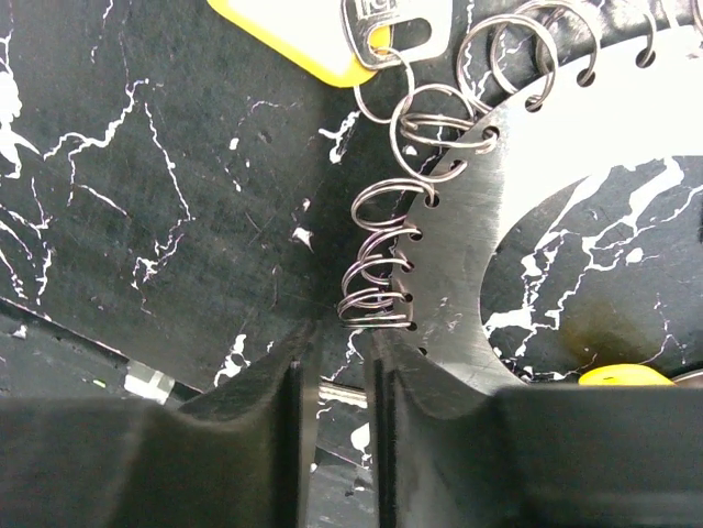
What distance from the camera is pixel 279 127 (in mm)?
120

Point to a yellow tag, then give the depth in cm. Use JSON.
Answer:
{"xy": [291, 37], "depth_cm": 10.5}

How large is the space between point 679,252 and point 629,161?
0.033 m

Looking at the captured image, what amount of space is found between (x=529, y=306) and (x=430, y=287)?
0.108ft

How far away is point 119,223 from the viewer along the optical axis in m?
0.146

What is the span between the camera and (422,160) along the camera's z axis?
0.387 feet

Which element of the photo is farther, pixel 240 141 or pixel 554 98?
pixel 240 141

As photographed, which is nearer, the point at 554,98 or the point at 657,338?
the point at 554,98

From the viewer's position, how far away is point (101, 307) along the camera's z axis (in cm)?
17.0

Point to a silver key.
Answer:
[395,15]

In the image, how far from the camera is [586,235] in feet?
0.403

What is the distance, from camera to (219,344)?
0.561ft

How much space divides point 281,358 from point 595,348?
107 mm

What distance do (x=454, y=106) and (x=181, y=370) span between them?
0.489 feet

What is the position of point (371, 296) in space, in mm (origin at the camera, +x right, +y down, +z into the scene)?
(7, 9, 144)

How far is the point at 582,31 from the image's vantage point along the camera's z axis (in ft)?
0.317

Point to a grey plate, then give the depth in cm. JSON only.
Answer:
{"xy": [528, 164], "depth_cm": 11.3}

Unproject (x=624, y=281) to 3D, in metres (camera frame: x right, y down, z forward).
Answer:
(0.082, 0.004, 0.129)

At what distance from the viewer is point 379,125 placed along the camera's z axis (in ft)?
0.378

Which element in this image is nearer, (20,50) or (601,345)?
(20,50)
